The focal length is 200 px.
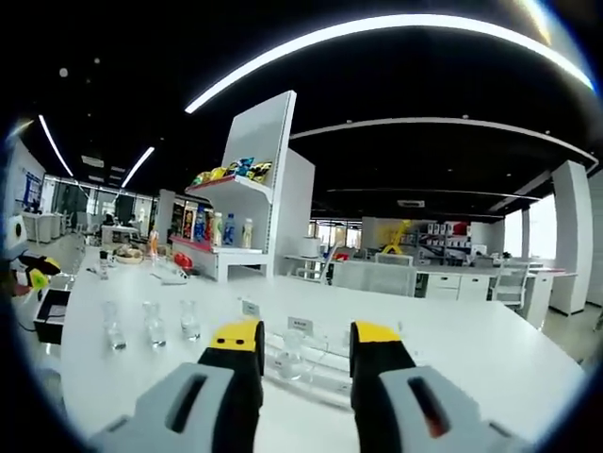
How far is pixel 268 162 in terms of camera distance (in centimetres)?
121.9

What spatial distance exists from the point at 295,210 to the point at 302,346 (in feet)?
10.71

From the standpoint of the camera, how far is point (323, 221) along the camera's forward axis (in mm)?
5794

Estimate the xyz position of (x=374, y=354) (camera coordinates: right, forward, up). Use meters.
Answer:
(0.029, 0.072, -0.057)

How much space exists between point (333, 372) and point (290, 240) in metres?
3.14

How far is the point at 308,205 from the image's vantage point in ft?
12.62

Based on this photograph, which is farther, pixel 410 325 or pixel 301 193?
pixel 301 193

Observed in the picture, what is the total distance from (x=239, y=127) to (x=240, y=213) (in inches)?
32.91

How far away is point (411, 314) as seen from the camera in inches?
24.80

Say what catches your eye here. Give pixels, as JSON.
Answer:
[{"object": "clear tiered reagent rack", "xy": [306, 363]}]

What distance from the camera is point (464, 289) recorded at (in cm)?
163.7

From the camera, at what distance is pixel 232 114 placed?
271.2 centimetres

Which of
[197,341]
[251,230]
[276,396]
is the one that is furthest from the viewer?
[251,230]

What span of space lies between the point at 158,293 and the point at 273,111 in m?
1.37

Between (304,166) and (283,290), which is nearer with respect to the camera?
(283,290)

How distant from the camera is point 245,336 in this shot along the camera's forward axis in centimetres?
7.4

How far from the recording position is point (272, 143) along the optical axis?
1.24 metres

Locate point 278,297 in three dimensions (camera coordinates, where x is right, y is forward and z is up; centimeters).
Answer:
(-13.0, 78.6, -29.4)
